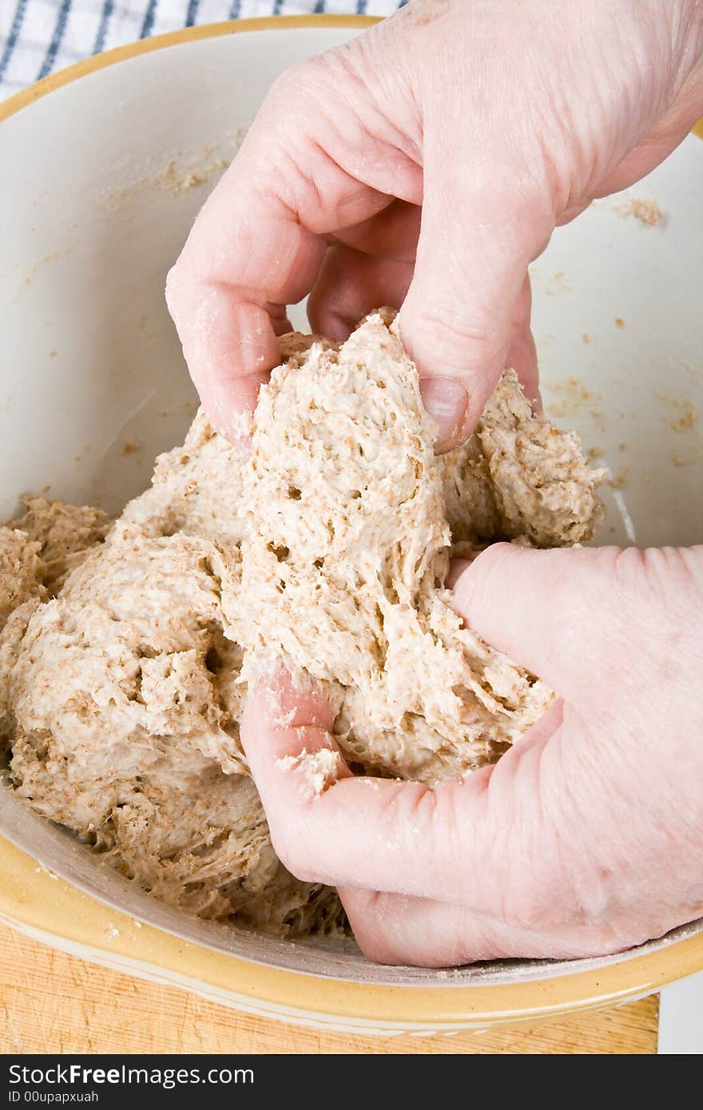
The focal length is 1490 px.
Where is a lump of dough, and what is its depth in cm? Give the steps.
Position in the image: (392, 554)
Opposite edges: (352, 334), (432, 780)
Apparent span = sqrt((432 - 352)^2 + (780 - 334)^2) = 453 px
Real span: about 11.5 cm
Distance = focal length * real span / apparent span = 1490 * 11.5 / 453 = 37.8 cm
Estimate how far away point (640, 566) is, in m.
0.34
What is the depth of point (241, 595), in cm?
39.1
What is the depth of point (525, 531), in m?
0.43
